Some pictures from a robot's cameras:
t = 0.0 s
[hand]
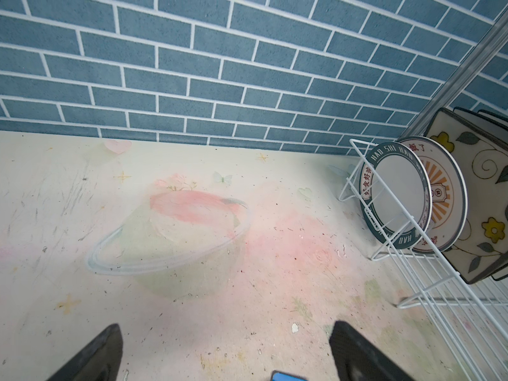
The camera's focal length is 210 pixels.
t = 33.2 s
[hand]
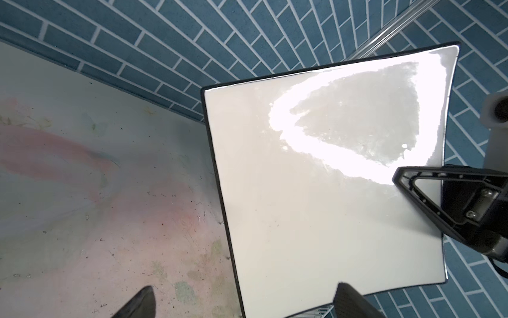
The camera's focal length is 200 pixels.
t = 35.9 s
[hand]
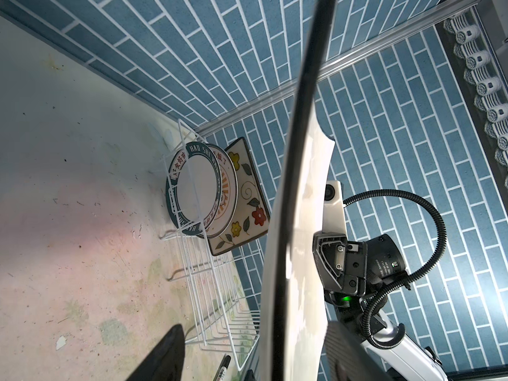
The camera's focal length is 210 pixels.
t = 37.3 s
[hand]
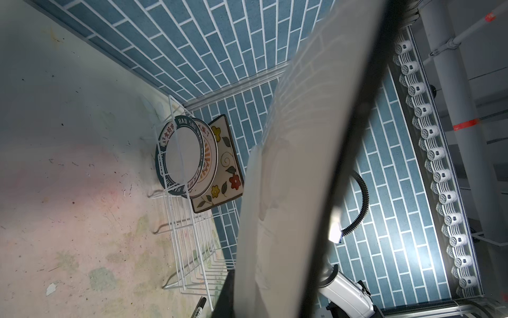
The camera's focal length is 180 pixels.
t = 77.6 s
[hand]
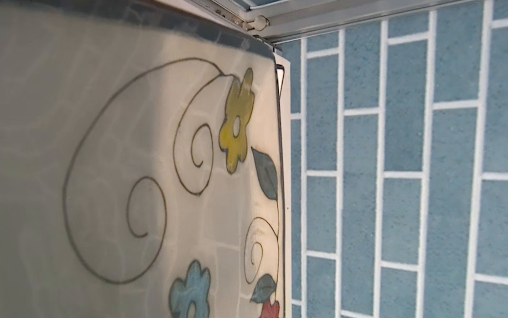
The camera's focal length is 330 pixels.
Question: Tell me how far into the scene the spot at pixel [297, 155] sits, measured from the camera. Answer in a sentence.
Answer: The camera is 39.9 cm from the spot at pixel [297, 155].

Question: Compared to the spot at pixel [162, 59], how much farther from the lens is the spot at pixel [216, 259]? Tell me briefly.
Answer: Close to 3.7 cm.

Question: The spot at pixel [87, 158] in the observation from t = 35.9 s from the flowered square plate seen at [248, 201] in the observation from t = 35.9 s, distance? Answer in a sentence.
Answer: The distance is about 29.3 cm.

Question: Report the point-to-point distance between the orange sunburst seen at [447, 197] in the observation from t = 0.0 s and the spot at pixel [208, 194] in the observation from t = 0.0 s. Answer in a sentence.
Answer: It comes to 38.6 cm.

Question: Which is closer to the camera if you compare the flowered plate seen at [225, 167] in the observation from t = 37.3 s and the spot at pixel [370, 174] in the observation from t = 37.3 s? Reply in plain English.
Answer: The flowered plate seen at [225, 167] in the observation from t = 37.3 s.

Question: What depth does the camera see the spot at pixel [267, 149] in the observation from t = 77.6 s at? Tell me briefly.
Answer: Looks like 21.0 cm.

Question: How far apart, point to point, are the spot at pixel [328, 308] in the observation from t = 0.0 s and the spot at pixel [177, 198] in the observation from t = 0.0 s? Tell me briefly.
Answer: Roughly 29.8 cm.

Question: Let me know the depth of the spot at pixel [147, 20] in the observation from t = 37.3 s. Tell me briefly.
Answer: Around 39.3 cm.

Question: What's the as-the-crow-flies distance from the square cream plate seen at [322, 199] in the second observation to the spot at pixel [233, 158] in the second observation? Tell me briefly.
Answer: About 8.2 cm.

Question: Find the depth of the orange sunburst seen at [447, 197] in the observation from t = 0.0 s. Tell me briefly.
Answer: Looks like 37.1 cm.

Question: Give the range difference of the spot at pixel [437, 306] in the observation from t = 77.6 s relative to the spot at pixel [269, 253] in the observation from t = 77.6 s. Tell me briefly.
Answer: Estimated 13.7 cm.

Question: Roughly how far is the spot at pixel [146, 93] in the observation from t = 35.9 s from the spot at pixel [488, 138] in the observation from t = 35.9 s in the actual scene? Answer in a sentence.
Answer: I'd say 96.5 cm.

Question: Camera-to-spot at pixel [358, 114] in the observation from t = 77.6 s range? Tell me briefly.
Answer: 37.0 cm from the camera.

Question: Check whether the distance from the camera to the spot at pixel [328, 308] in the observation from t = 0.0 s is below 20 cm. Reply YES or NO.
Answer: NO

